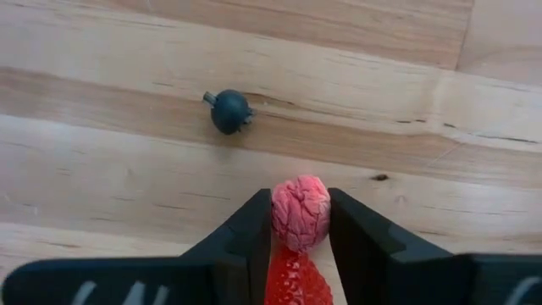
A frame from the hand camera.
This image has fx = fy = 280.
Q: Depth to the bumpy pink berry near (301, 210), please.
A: 9.7 cm
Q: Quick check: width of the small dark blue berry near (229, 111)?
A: 1.4 cm
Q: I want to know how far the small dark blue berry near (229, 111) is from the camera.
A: 9.9 cm
